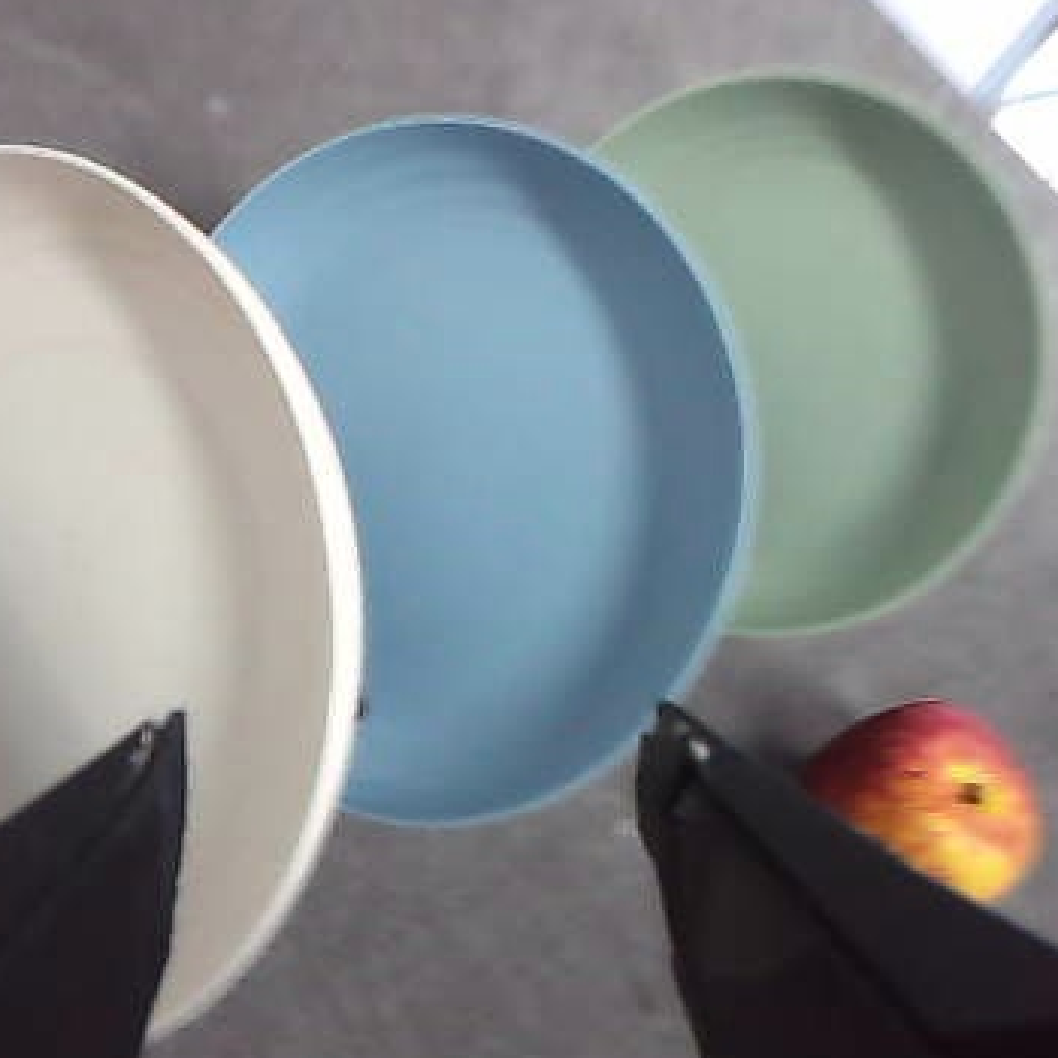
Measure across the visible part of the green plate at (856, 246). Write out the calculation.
Physical span: about 18.0 cm
Edge pixels: (777, 74), (922, 586)
Apparent span = sqrt((922 - 777)^2 + (586 - 74)^2) = 532 px
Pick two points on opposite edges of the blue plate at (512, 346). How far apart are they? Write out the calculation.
Physical span: about 18.6 cm
Edge pixels: (437, 119), (584, 777)
Apparent span = sqrt((584 - 437)^2 + (777 - 119)^2) = 674 px
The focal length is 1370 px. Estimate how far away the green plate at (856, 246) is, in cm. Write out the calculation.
Depth = focal length * physical span / apparent span = 1370 * 18.0 / 532 = 46.4 cm
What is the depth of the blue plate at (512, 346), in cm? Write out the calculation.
Depth = focal length * physical span / apparent span = 1370 * 18.6 / 674 = 37.8 cm
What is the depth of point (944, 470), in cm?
45.4
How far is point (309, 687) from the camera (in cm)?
25.3
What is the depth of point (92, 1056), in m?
0.056
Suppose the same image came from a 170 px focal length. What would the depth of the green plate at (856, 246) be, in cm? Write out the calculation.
Depth = focal length * physical span / apparent span = 170 * 18.0 / 532 = 5.8 cm
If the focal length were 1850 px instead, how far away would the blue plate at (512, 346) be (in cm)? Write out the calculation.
Depth = focal length * physical span / apparent span = 1850 * 18.6 / 674 = 51.1 cm
